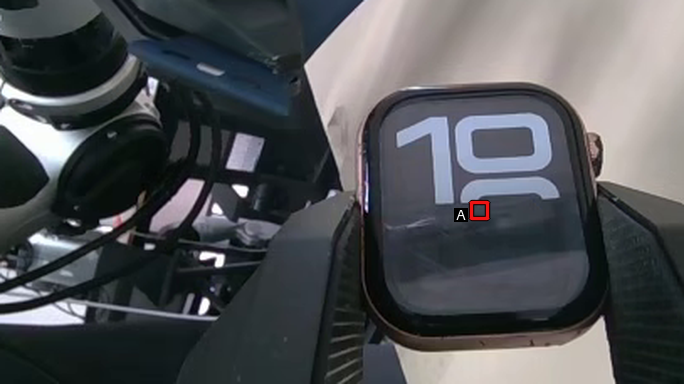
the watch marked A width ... 0.03 meters
